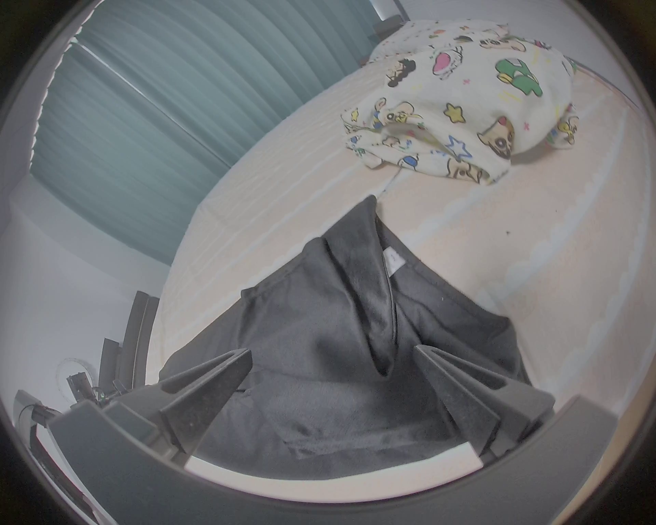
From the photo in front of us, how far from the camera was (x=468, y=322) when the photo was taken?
94mm

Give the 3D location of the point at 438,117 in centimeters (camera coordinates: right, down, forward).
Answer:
(11.0, -14.4, 12.7)

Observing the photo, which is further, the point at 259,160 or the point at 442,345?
the point at 259,160

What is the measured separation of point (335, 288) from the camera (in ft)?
0.494

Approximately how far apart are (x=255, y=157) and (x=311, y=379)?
34.25 inches

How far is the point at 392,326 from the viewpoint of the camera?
11.5cm

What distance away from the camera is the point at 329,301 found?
5.81 inches

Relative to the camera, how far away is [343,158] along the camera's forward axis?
0.266m

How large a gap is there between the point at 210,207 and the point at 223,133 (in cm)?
84.4

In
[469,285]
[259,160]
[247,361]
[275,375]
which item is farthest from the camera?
[259,160]

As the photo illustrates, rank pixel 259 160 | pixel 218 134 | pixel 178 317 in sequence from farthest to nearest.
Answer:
pixel 218 134
pixel 259 160
pixel 178 317

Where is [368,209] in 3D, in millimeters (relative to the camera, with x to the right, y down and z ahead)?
(37, -49, 158)

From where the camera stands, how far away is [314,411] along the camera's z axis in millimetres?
107

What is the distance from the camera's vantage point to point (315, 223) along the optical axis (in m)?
0.226

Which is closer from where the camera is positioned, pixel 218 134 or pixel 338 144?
pixel 338 144

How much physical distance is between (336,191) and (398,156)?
0.093 meters

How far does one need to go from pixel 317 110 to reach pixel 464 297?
769 millimetres

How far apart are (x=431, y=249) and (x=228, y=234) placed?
1.405 feet

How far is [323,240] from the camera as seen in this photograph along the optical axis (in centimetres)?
18.4

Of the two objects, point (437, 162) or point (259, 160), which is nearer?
point (437, 162)

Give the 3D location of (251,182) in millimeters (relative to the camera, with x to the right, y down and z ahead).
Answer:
(-232, -244, 491)

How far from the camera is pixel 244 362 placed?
0.081m

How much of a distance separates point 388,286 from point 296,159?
1.240ft
